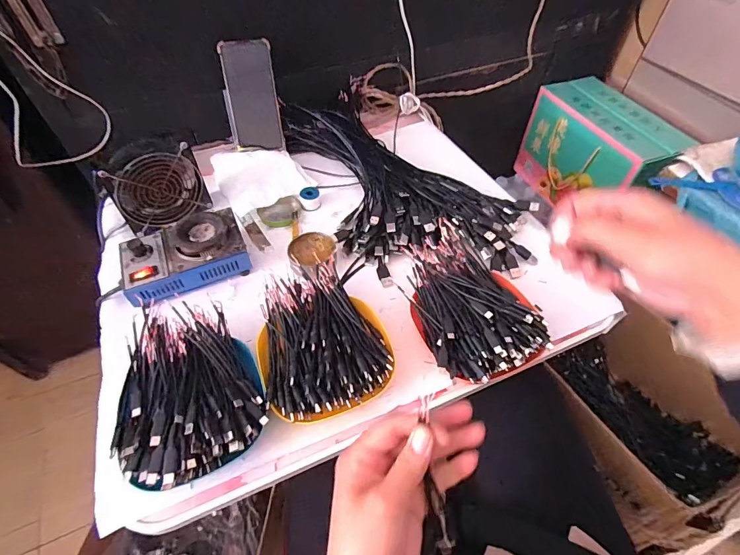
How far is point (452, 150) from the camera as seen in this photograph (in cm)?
69.8

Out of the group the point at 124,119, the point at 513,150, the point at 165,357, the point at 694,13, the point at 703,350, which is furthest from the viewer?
the point at 513,150

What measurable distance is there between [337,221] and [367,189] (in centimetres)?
7.1

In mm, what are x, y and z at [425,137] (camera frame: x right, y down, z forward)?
(103, -258, 722)

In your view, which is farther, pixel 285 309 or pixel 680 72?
pixel 680 72

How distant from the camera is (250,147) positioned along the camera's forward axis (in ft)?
2.16

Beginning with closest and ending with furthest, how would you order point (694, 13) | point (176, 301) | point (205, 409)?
point (205, 409) → point (176, 301) → point (694, 13)

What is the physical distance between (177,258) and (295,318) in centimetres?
18.5

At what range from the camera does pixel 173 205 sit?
57.3 centimetres

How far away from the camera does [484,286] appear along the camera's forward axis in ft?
1.46

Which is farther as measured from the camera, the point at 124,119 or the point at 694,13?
the point at 694,13

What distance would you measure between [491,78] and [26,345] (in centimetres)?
125.5

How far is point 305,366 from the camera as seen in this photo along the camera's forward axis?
390 millimetres

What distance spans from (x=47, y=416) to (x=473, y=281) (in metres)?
1.16

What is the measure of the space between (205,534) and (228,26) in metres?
0.84

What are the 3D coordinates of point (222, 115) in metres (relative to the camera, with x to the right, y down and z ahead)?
(-0.250, -0.276, 0.669)

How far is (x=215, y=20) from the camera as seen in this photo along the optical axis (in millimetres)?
604

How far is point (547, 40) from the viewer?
0.84m

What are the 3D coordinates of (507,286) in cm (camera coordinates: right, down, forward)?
(17.0, 1.1, 48.5)

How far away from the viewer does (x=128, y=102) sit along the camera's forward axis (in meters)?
0.62

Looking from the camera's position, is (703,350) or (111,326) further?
(111,326)

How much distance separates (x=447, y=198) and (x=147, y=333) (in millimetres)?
418

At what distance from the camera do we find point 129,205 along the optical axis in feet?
1.75
